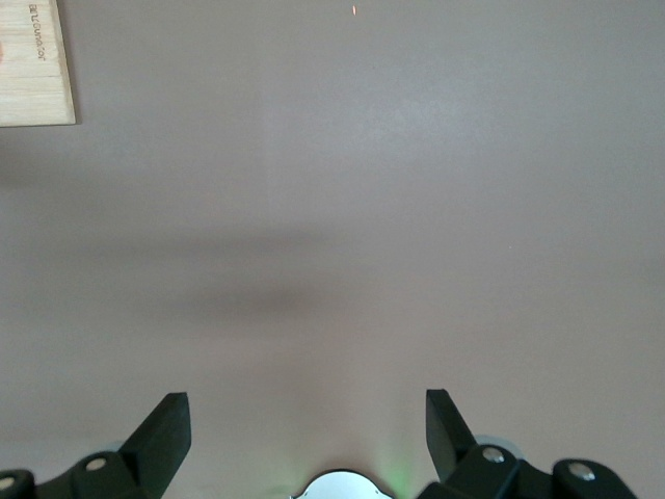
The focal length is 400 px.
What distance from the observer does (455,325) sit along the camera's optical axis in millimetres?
650

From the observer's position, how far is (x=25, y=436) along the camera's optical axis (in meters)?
0.706

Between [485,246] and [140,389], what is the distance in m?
0.619

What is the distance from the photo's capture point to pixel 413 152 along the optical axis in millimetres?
594

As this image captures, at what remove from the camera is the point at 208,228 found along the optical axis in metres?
0.623

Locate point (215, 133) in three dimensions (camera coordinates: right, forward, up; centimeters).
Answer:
(-17.7, 59.3, 17.4)

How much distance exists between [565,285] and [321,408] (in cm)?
44.6

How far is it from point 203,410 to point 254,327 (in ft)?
0.591

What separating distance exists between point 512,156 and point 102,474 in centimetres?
62.0

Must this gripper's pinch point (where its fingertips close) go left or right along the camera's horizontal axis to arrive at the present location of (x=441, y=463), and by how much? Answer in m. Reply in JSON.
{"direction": "right", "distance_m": 0.045}

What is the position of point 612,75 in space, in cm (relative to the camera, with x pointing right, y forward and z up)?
(39.5, 56.6, 25.0)

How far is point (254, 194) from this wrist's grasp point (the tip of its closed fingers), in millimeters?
484

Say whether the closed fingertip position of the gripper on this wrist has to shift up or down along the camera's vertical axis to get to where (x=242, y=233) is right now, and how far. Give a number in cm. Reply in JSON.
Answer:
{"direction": "up", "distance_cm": 8.7}

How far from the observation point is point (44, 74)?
0.572m

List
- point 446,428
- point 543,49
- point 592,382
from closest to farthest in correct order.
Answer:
point 446,428 → point 543,49 → point 592,382

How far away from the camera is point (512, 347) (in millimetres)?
656

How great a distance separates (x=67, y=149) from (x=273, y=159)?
0.314 meters

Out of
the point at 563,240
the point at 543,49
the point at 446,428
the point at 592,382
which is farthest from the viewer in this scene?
the point at 592,382

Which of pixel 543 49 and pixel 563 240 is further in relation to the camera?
pixel 563 240

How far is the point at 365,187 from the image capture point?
0.606 metres

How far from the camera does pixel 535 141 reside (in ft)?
1.927

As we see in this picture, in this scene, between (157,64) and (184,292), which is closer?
(157,64)

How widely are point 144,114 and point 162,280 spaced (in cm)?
25.3

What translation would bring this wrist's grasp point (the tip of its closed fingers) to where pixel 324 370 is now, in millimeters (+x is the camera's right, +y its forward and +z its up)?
(-7, 506, -139)

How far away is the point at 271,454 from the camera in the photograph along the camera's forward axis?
2.318 feet

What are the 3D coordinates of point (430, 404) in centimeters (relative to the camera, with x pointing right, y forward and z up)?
(3.3, 14.0, -5.4)

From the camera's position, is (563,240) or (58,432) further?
(58,432)
